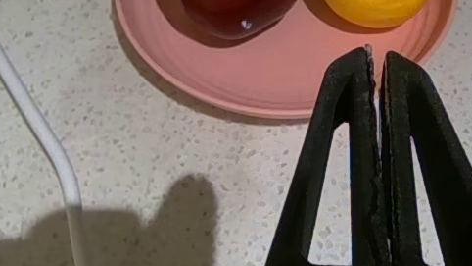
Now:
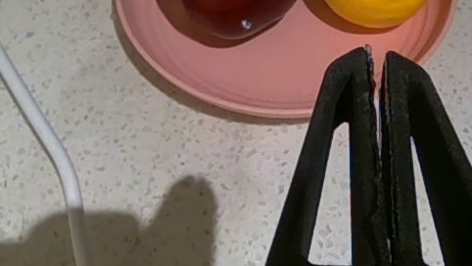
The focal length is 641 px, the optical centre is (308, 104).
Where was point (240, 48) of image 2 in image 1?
[240, 48]
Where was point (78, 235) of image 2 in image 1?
[77, 235]
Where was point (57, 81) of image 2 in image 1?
[56, 82]
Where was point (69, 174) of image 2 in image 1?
[68, 174]
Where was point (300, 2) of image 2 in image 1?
[300, 2]
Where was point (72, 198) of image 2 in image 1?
[72, 199]
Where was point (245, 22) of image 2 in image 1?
[245, 22]
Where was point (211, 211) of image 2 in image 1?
[210, 212]
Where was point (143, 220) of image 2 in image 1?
[142, 220]
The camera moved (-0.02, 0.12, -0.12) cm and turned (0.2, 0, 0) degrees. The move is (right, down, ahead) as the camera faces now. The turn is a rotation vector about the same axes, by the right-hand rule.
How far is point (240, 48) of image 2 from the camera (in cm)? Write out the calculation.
In image 1: (240, 48)
Lens distortion: small
Corrected for the turn = (240, 48) rotated by (-0.2, 0, 0) degrees = (240, 50)
Disparity in y = 50 - 48 = 2 px, too small to triangulate
Depth by eye ~ 37.0 cm
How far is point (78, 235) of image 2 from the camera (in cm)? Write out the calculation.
In image 1: (77, 235)
Lens distortion: small
Corrected for the turn = (77, 235) rotated by (-0.2, 0, 0) degrees = (77, 237)
Disparity in y = 237 - 235 = 2 px, too small to triangulate
Depth by eye ~ 31.1 cm
